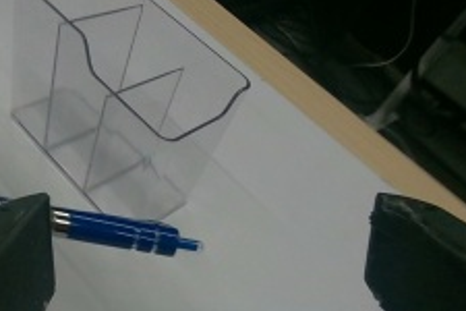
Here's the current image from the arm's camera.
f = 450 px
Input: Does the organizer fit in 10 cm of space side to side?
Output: No
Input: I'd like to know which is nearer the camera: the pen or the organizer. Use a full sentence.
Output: From the camera's viewpoint, the closer of the pen and the organizer is the pen.
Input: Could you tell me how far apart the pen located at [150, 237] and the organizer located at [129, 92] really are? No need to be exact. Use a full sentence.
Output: The actual distance between the pen located at [150, 237] and the organizer located at [129, 92] is close to 10 cm.
